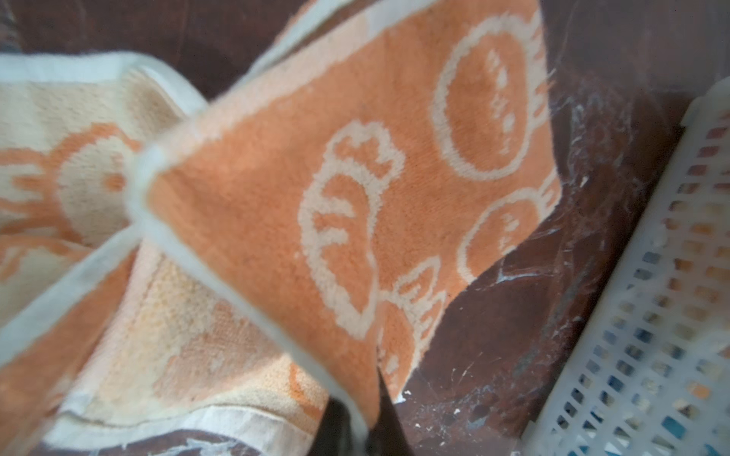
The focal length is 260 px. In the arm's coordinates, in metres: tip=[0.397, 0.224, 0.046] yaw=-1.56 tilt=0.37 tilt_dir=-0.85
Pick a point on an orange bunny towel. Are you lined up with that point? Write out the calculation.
Orange bunny towel: pixel (363, 174)
Spot straight below the gripper: (332, 322)
Gap right in the picture ≈ 0.005 m
Gap up in the picture ≈ 0.067 m
Picture right, in the arm's axes = (cos(yaw), sin(yaw)) = (cos(-1.56), sin(-1.56)) = (0.011, -1.000)
Picture up, in the arm's axes = (-sin(yaw), cos(yaw)) = (1.000, 0.011)
Move = gap right × picture right + gap up × picture up = 0.005 × (0.011, -1.000) + 0.067 × (1.000, 0.011) = (0.067, -0.004) m
New position = tip + move = (0.397, 0.224) + (0.067, -0.004) = (0.464, 0.220) m
Distance to move = √(0.067² + (-0.004)²) = 0.067 m
Lined up (within 0.02 m)? 0.067 ≥ 0.02, so no
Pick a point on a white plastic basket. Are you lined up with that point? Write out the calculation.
White plastic basket: pixel (640, 398)
Spot straight below the gripper: (332, 322)
Gap right in the picture ≈ 0.164 m
Gap up in the picture ≈ -0.047 m
Picture right, in the arm's axes = (cos(yaw), sin(yaw)) = (cos(-1.56), sin(-1.56)) = (0.011, -1.000)
Picture up, in the arm's axes = (-sin(yaw), cos(yaw)) = (1.000, 0.011)
Move = gap right × picture right + gap up × picture up = 0.164 × (0.011, -1.000) + (-0.047) × (1.000, 0.011) = (-0.045, -0.165) m
New position = tip + move = (0.397, 0.224) + (-0.045, -0.165) = (0.352, 0.059) m
Distance to move = √((-0.045)² + (-0.165)²) = 0.171 m
Lined up (within 0.02 m)? 0.171 ≥ 0.02, so no
